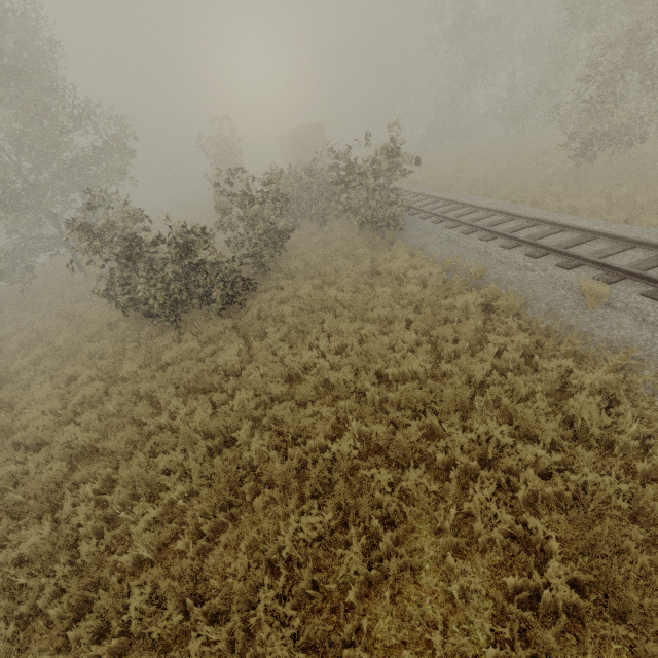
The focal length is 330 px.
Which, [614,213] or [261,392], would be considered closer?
[261,392]

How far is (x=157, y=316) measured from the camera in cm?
1170

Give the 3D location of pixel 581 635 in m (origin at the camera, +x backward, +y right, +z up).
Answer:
(-3.44, 2.64, -3.21)

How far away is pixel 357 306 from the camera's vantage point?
964cm

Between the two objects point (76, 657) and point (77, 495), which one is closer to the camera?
point (76, 657)

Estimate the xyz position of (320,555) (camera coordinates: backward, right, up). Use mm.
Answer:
(-4465, -119, -3077)

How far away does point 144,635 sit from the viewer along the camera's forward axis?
169 inches

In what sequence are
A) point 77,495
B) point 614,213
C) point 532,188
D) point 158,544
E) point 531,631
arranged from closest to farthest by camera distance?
point 531,631 → point 158,544 → point 77,495 → point 614,213 → point 532,188

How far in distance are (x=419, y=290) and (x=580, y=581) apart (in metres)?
7.35

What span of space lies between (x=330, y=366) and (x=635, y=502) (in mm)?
5552

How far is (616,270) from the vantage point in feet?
24.8

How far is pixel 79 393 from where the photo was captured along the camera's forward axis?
28.4 ft

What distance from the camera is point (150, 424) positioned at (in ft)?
24.9

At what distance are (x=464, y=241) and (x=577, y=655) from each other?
10.7m

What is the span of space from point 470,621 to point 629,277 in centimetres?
764

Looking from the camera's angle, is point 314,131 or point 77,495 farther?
point 314,131

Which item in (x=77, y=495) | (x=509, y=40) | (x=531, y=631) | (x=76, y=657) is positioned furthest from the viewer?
(x=509, y=40)

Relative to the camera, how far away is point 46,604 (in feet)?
15.5

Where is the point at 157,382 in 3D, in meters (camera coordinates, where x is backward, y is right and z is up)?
(-8.38, -4.36, -1.37)

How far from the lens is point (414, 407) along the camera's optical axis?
6094mm

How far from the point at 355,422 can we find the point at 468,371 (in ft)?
8.46

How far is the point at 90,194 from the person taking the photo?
10422mm
